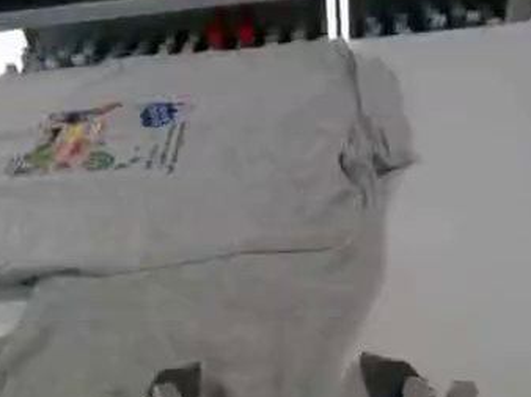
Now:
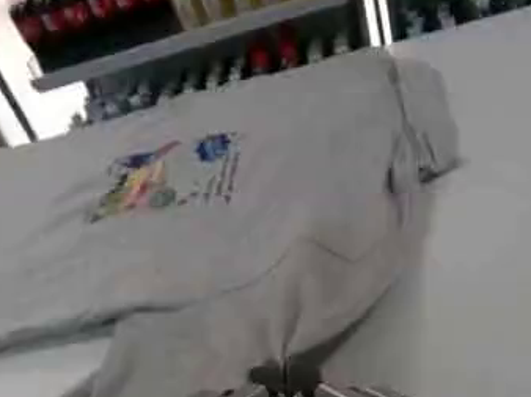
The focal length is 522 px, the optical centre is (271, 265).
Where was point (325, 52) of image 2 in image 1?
[283, 39]
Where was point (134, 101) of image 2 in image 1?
[77, 60]
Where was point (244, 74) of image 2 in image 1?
[197, 48]
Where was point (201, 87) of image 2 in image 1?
[152, 54]
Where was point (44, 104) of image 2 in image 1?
out of view
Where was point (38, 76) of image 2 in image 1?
out of view
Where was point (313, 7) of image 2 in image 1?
out of view
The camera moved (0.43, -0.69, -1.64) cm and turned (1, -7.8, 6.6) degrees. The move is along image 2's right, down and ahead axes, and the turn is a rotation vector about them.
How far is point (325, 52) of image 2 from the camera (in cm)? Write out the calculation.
Same point in image 1: (283, 39)
Lens distortion: small
With the camera's turn undone = (283, 39) rotated by (-1, 7.8, -6.6) degrees = (328, 44)
Disparity in y = 44 - 52 = -8 px, too small to triangulate
Depth ≈ 136.7 cm
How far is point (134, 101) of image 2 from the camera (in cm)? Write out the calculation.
Same point in image 1: (77, 60)
Lens distortion: small
With the camera's turn undone = (77, 60) rotated by (-1, 7.8, -6.6) degrees = (135, 97)
Disparity in y = 97 - 101 = -4 px, too small to triangulate
Depth ≈ 144.8 cm
